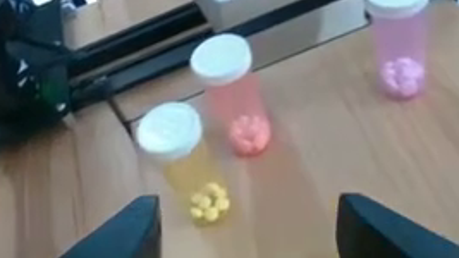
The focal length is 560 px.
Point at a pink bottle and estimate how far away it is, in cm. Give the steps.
Location: (222, 54)
Edge pixels: (209, 102), (259, 89)
Span in the image = √((259 - 209)² + (102 - 89)²) = 52 px
Actual span ≈ 2.4 cm
Depth = focal length · actual span / span in the image = 560 · 2.4 / 52 = 25.8 cm
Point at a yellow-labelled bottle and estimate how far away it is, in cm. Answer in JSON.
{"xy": [169, 129], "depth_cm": 22.7}
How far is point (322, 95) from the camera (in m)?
0.296
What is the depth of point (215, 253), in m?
0.253
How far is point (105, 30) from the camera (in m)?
0.658
